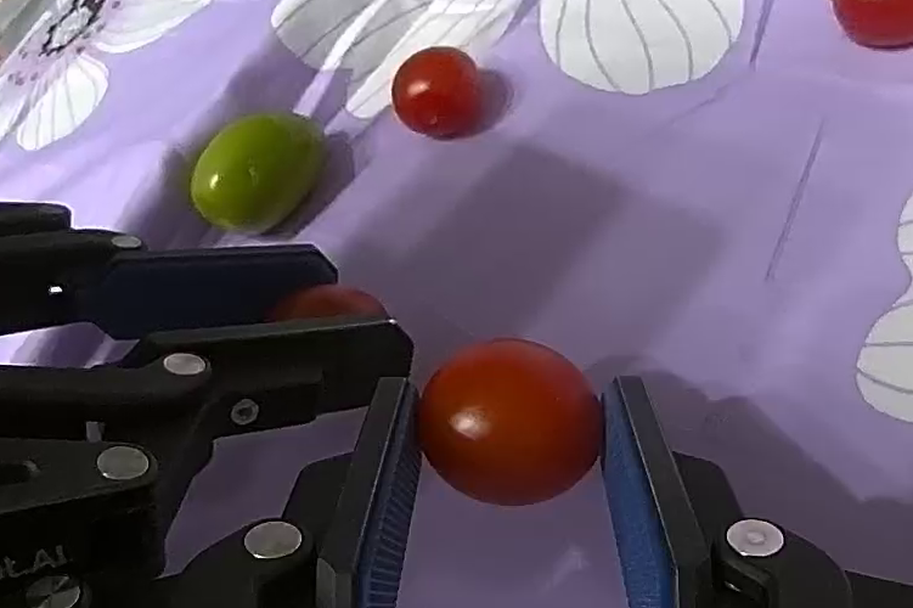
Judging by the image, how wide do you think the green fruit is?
43 millimetres

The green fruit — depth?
209 millimetres

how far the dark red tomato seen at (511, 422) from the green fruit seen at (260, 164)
132 millimetres

